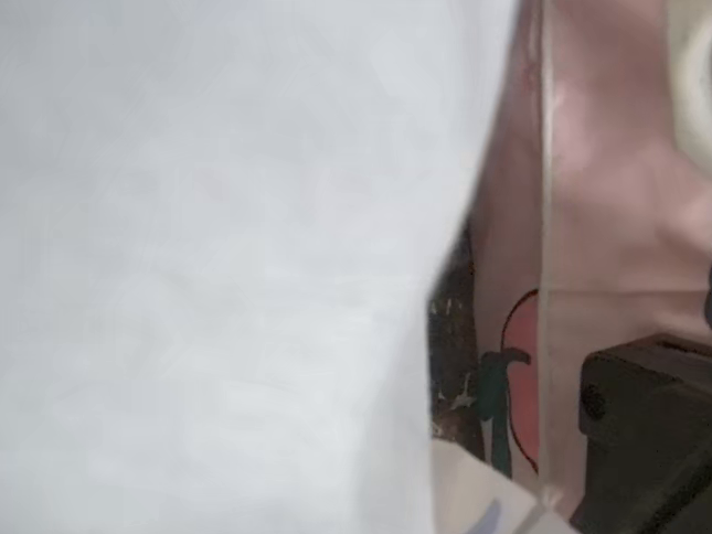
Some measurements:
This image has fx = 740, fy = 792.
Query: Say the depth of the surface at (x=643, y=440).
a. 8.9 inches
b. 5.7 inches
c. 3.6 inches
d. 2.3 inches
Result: b
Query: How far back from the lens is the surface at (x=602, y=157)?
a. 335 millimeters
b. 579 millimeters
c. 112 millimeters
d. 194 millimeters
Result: d
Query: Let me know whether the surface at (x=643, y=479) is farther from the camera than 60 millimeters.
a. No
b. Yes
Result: b
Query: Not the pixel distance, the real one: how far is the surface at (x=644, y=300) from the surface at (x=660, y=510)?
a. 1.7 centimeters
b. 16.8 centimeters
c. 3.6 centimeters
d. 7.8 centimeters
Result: d
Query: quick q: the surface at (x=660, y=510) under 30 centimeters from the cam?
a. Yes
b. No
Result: a
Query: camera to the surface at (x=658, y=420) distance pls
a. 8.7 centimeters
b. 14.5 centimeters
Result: b
